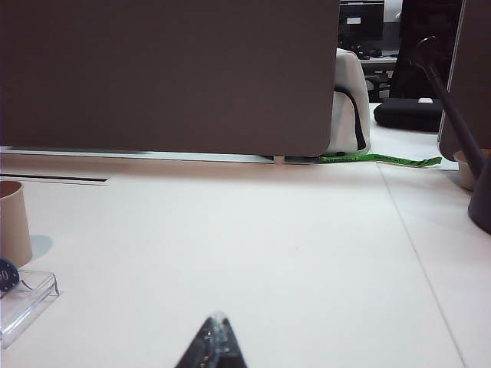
How far is the tan paper cup at x=16, y=249 laterally from where the fingertips are in centimeters? Answer in JSON. Use signs: + is left. -> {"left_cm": 27.7}
Would a 40 centimetres advance of the TCP along its approach vector fall short of the tan paper cup at x=16, y=249? Answer in JSON. -> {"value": false}
